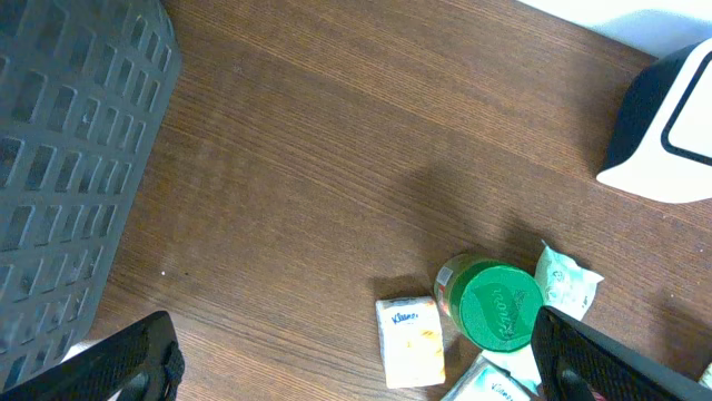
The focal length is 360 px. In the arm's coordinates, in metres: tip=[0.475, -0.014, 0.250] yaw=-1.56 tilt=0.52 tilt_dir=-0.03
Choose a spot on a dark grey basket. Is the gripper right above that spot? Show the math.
Dark grey basket: pixel (90, 55)
Going straight down, the gripper lands at: (349, 253)
Error right in the image ≈ -0.163 m
Error up in the image ≈ 0.132 m
Image right, in the arm's axes = (cos(yaw), sin(yaw)) = (cos(-1.56), sin(-1.56)) = (0.011, -1.000)
Image up, in the arm's axes = (-sin(yaw), cos(yaw)) = (1.000, 0.011)
Move = error right · image right + error up · image up = -0.163 · (0.011, -1.000) + 0.132 · (1.000, 0.011) = (0.130, 0.164) m
New position = tip + move = (0.475, -0.014) + (0.130, 0.164) = (0.605, 0.150) m
Distance to move = √(0.130² + 0.164²) = 0.209 m
Lined up (within 0.02 m)? 0.209 ≥ 0.02, so no
